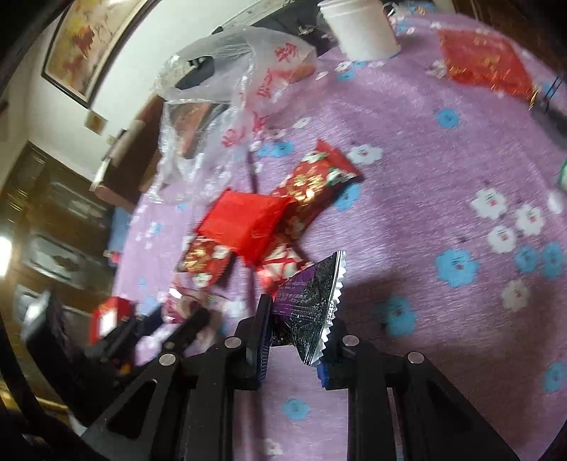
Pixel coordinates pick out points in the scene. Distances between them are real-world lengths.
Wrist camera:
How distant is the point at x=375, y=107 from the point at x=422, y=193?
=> That's roughly 10.3 cm.
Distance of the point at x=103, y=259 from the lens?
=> The depth is 225.8 cm.
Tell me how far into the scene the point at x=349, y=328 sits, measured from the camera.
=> 11.9 cm or so.
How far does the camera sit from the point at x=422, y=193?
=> Close to 12.2 cm.
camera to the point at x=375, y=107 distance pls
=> Roughly 16.4 cm.
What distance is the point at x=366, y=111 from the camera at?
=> It's about 16.8 cm away.
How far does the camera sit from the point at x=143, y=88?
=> Maybe 119.1 cm.
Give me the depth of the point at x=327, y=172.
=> 14.6 cm or so.
